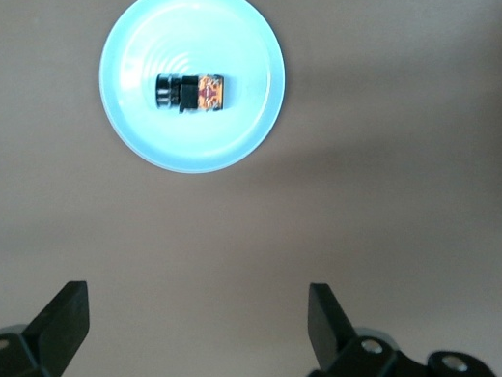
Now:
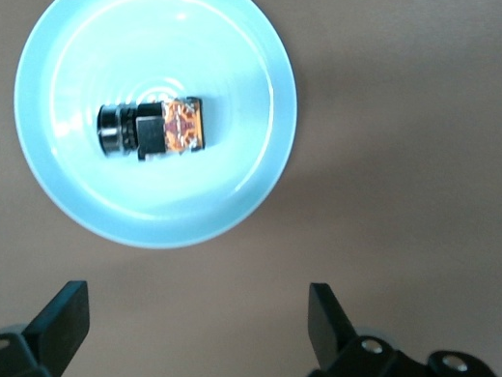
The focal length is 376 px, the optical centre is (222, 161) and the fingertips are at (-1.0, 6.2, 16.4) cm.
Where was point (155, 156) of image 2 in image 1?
[190, 111]
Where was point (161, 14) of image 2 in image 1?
[202, 18]
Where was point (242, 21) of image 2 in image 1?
[255, 29]
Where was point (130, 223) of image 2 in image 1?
[167, 154]
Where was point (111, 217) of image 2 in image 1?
[155, 149]
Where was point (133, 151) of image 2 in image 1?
[176, 106]
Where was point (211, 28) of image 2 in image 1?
[234, 31]
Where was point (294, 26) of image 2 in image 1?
[289, 35]
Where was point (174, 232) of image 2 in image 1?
[195, 163]
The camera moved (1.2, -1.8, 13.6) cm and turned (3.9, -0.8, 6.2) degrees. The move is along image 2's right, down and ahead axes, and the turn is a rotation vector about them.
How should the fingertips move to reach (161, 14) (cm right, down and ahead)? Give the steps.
In image 1: (202, 18)
Lens distortion: small
Corrected for the turn = (202, 18) rotated by (-3.9, 0.8, -6.2) degrees = (194, 49)
Shift in y = 49 - 14 = 35 px
Pixels from centre = 49 - 161 = -112 px
Depth = (focal length * move down - pixels from centre * move ahead) / shift = (376 * (-1.8) - (-112) * 13.6) / 35 = (-676.8 - (-1523.2)) / 35 = 846.4 / 35 = 24.2 cm
Right of the camera = (x - centre x) * depth / focal length = (161 - 222) * 24.2 / 376 = -3.9 cm
Down from the camera = (y - centre y) * depth / focal length = (14 - 161) * 24.2 / 376 = -9.5 cm
Offset = (right, down, depth) - fingertips = (-3.9, -9.5, 24.2) - (-1.0, 6.2, 16.4) = (-2.9, -15.7, 7.8) cm
Between the fingers? no
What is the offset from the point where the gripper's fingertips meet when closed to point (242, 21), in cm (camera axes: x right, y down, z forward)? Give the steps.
In image 1: (255, 29)
Lens distortion: small
Corrected for the turn = (255, 29) rotated by (-3.9, 0.8, -6.2) degrees = (247, 54)
Shift in y = 54 - 21 = 33 px
Pixels from centre = 54 - 161 = -107 px
Depth = (focal length * move down - pixels from centre * move ahead) / shift = (376 * (-1.8) - (-107) * 13.6) / 33 = (-676.8 - (-1455.2)) / 33 = 778.4 / 33 = 23.6 cm
Right of the camera = (x - centre x) * depth / focal length = (242 - 222) * 23.6 / 376 = 1.3 cm
Down from the camera = (y - centre y) * depth / focal length = (21 - 161) * 23.6 / 376 = -8.8 cm
Offset = (right, down, depth) - fingertips = (1.3, -8.8, 23.6) - (-1.0, 6.2, 16.4) = (2.3, -15.0, 7.2) cm
Between the fingers? no
